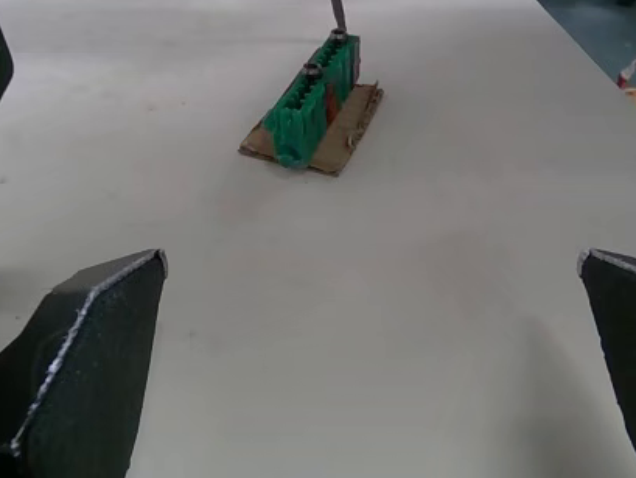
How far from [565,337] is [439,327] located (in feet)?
0.08

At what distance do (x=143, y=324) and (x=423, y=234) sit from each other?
0.226ft

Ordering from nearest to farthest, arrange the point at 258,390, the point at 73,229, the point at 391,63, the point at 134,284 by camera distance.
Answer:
the point at 134,284 < the point at 258,390 < the point at 73,229 < the point at 391,63

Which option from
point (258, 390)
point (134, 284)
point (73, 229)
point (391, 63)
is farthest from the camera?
point (391, 63)

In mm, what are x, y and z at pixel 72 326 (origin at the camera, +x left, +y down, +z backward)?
(27, 10, -69)

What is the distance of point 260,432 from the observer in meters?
0.10

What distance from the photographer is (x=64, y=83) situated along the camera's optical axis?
0.19 m

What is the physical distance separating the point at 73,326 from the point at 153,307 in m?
0.03

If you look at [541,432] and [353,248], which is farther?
[353,248]

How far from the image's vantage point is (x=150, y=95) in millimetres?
183

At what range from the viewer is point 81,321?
70 millimetres

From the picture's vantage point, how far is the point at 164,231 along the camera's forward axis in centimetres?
14.1

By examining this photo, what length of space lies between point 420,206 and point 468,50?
0.08 m

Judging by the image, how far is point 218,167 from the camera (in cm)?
15.8

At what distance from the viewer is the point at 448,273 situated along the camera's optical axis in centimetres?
12.8

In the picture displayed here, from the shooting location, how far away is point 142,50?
7.96 inches

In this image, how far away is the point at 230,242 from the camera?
0.14 m

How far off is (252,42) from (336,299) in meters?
0.11

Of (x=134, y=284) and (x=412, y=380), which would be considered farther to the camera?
(x=412, y=380)

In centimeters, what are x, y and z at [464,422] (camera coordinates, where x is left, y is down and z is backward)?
(-2.5, 3.1, -10.5)

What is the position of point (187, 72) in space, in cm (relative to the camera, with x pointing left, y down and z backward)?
(4.1, -5.2, -19.2)

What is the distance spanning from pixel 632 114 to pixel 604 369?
8.9cm

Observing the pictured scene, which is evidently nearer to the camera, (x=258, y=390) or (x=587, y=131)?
(x=258, y=390)
